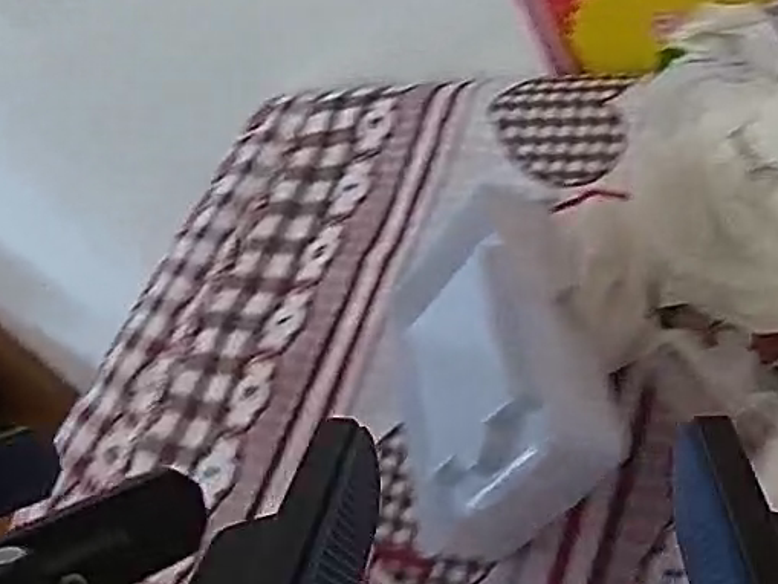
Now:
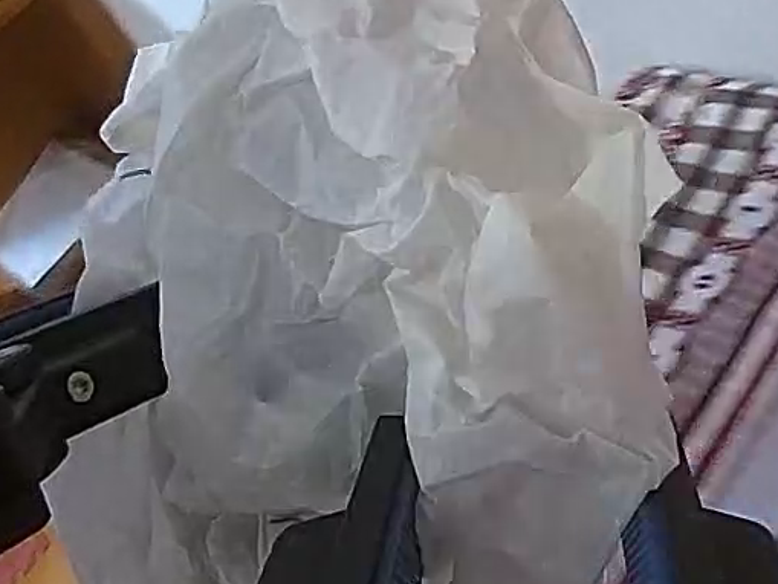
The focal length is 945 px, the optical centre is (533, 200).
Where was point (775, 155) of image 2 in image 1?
[366, 140]
